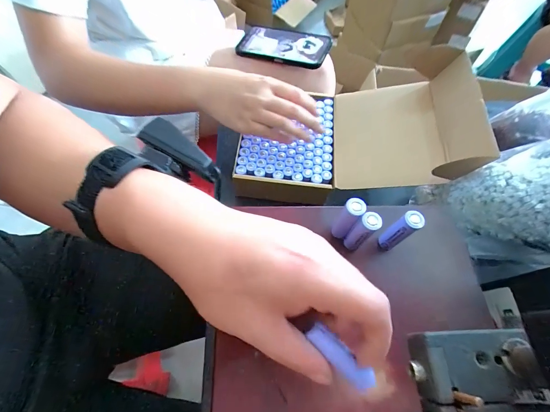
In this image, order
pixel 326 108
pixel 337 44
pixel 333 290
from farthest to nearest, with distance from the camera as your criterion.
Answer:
pixel 337 44, pixel 326 108, pixel 333 290

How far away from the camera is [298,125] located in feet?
1.090

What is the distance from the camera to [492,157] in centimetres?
27.3

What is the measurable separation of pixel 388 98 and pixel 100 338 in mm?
536

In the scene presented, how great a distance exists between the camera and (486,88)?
0.987m

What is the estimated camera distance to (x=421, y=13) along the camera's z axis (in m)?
1.158

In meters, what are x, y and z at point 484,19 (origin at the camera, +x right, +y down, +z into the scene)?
(0.946, -0.843, 1.238)

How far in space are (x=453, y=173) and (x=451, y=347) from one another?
22.2cm

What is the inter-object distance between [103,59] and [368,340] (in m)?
0.426

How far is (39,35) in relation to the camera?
1.118 ft

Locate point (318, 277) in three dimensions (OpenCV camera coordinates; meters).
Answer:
(0.022, 0.036, 0.139)

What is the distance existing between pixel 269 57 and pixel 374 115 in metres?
0.222

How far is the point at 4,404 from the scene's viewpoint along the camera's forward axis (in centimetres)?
29.5

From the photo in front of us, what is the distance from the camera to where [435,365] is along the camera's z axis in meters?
0.124

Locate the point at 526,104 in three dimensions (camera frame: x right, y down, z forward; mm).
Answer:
(319, -130, 348)

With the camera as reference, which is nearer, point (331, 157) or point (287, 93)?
point (287, 93)

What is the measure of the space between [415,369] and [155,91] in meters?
0.390

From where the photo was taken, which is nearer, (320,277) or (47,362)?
(320,277)

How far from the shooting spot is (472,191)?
287 mm

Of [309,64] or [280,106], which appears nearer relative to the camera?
[280,106]

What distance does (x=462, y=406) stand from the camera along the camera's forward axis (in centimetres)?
11.9

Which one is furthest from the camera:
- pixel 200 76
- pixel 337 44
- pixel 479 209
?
pixel 337 44
